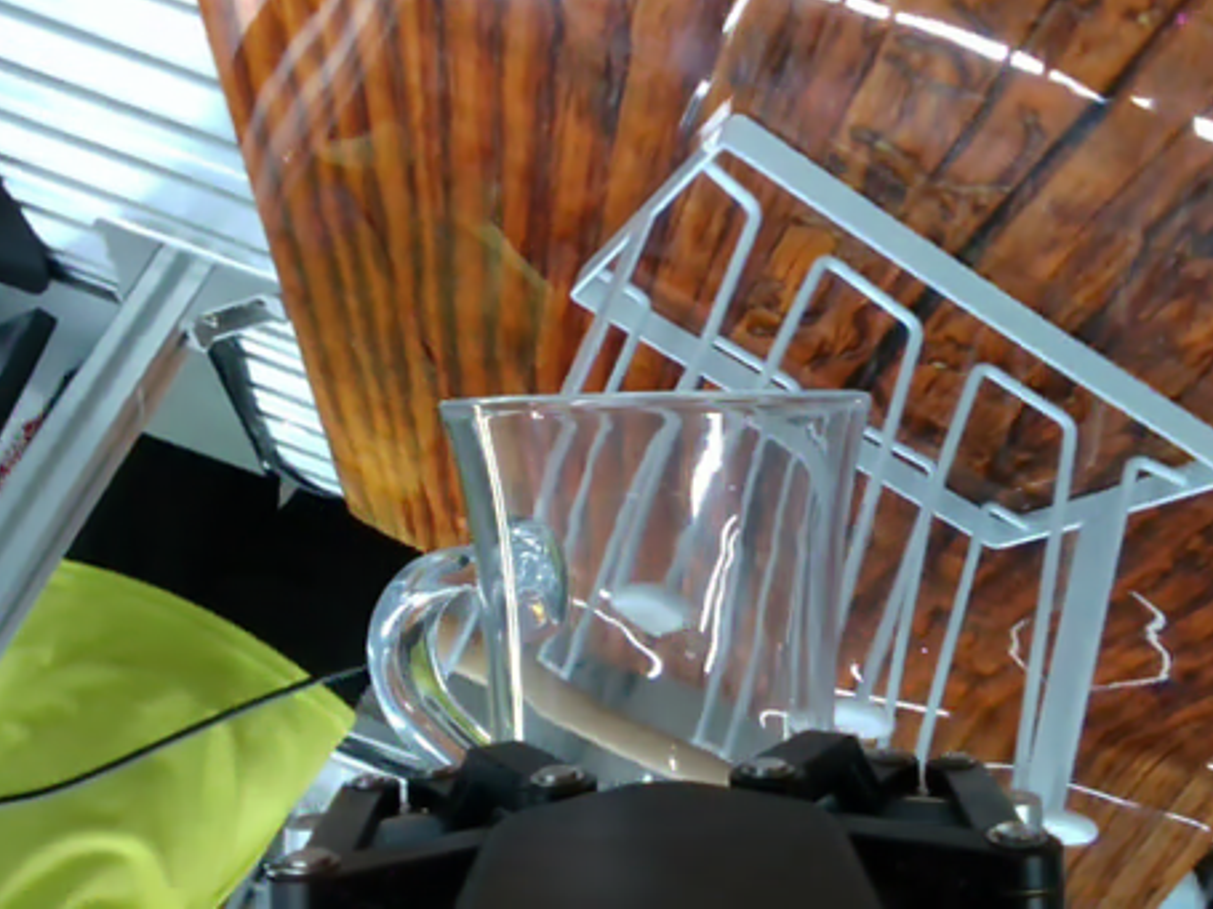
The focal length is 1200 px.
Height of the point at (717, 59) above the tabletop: 0 millimeters.
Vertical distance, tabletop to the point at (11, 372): 80 millimeters.
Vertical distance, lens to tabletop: 270 millimeters.
